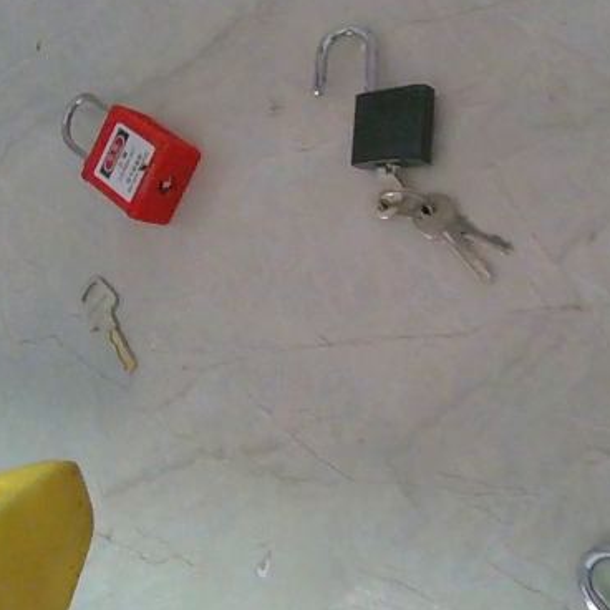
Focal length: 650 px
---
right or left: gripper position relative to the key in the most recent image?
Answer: right
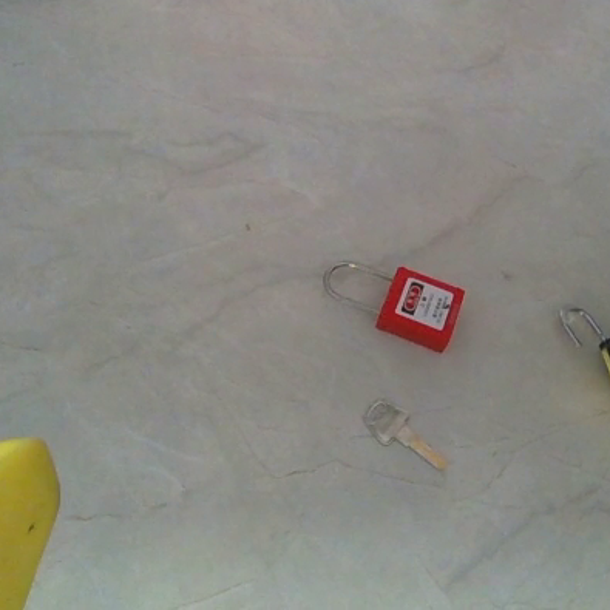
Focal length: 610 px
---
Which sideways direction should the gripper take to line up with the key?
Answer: right
